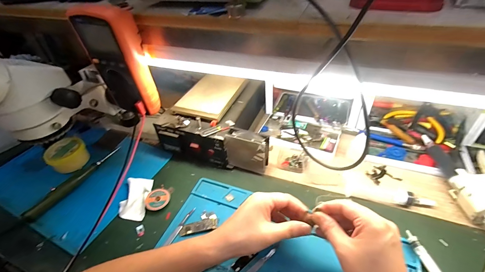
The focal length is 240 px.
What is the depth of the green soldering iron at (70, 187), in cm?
49.9
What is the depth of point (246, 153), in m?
0.46
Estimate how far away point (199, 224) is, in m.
0.41
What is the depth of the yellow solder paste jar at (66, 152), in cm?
53.5
